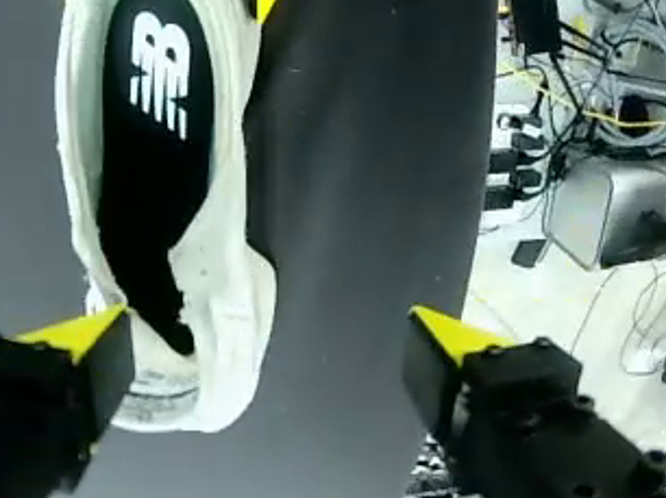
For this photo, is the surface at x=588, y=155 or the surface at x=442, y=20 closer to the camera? The surface at x=442, y=20
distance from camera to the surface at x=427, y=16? 0.233 metres
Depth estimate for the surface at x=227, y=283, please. 0.207 metres
